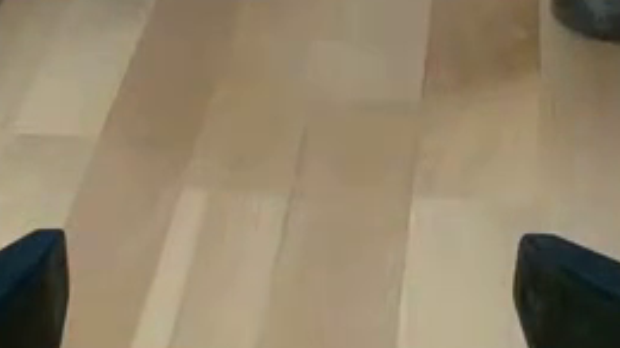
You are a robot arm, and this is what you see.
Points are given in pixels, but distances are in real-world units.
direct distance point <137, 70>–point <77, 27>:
54 millimetres
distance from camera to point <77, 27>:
394 millimetres
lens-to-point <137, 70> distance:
369 millimetres
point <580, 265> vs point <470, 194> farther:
point <470, 194>
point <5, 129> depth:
356 millimetres
